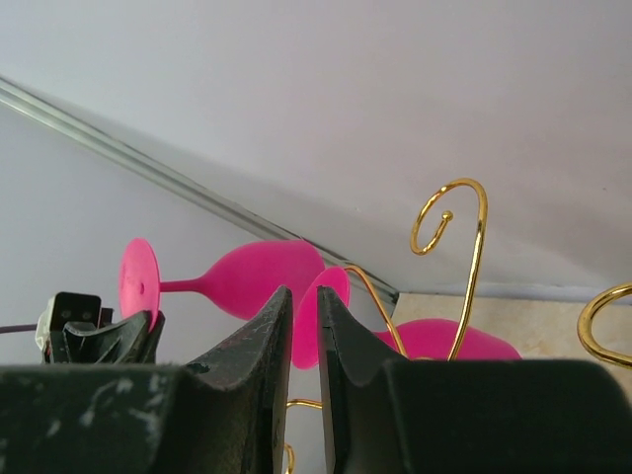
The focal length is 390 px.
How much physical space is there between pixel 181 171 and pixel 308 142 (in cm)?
34.7

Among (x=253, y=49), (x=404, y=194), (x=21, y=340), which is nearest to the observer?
(x=253, y=49)

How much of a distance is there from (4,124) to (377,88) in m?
0.64

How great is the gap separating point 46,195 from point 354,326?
0.70 metres

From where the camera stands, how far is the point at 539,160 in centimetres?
30.4

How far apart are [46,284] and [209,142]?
36.7cm

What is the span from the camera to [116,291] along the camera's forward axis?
657mm

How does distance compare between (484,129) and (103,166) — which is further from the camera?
(103,166)

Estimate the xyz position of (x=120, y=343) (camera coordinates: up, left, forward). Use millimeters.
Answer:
(-75, 143, 282)

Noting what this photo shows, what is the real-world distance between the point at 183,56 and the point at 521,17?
0.29 m

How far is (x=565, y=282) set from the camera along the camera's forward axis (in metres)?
0.48

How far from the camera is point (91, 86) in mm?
508

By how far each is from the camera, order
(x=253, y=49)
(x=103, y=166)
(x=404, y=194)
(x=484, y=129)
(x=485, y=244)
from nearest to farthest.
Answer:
1. (x=484, y=129)
2. (x=253, y=49)
3. (x=404, y=194)
4. (x=485, y=244)
5. (x=103, y=166)

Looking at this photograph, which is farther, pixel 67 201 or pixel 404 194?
pixel 67 201

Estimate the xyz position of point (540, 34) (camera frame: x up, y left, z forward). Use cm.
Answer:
(11.3, -12.4, 21.0)

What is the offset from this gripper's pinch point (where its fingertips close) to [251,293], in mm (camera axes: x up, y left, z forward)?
(-26, 52, 187)

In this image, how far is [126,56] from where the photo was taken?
1.334ft

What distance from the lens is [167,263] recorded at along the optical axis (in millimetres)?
693

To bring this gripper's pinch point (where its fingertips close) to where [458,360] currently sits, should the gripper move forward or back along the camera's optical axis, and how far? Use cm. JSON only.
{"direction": "back", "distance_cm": 11.4}

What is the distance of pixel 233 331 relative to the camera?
0.73 metres

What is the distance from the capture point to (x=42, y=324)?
359 millimetres

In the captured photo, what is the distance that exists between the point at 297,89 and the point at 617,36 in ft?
0.75

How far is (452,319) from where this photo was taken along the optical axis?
0.64 m

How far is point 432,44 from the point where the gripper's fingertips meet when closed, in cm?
19.1

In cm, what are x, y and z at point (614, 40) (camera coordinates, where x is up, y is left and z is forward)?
(10.3, -15.4, 19.8)

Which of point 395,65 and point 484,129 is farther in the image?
point 484,129

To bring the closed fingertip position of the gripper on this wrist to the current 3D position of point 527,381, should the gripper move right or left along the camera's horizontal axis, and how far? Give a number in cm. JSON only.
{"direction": "right", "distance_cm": 2.2}
